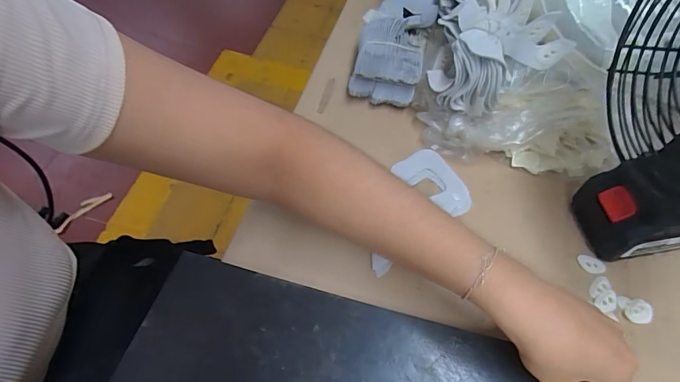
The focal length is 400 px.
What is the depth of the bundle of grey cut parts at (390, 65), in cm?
44.9
